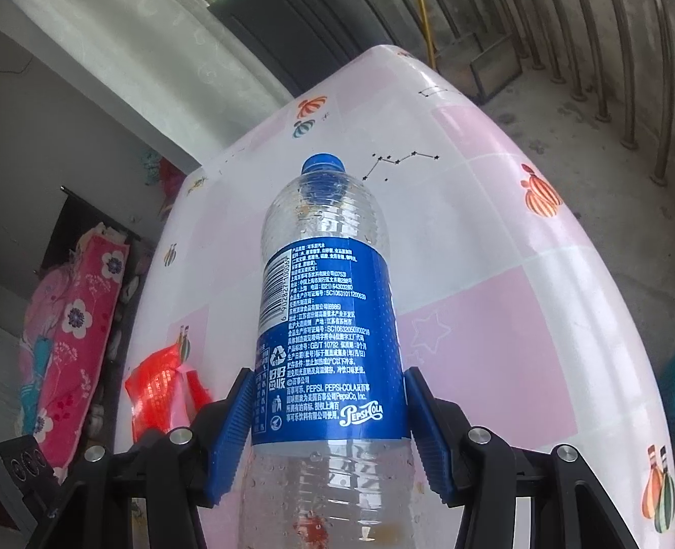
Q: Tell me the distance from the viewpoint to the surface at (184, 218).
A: About 55.8 cm.
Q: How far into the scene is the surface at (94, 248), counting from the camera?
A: About 179.2 cm.
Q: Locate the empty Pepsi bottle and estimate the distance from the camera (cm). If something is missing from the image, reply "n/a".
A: (330, 331), 10.6 cm
